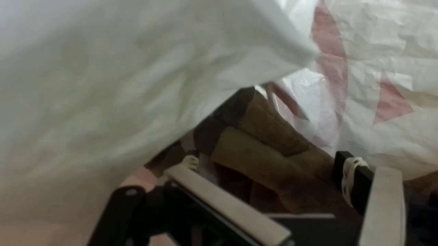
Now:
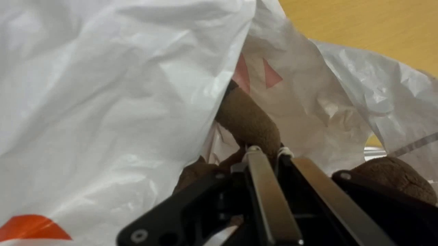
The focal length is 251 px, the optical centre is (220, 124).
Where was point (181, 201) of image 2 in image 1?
on the gripper
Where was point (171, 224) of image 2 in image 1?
on the gripper
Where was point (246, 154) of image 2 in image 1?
on the gripper
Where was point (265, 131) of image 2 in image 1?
moved
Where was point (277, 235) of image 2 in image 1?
on the gripper
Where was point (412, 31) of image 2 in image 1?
out of view
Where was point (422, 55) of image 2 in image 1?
out of view
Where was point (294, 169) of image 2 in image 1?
on the gripper
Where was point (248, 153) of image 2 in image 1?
on the gripper
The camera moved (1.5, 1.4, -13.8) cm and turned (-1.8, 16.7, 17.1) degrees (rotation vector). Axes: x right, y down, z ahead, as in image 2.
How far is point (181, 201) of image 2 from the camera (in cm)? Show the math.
Match in image 1: it moves with the camera, so can't triangulate
Depth ≈ 9.8 cm
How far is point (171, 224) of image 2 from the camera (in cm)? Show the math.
Match in image 1: it moves with the camera, so can't triangulate
Depth ≈ 8.6 cm
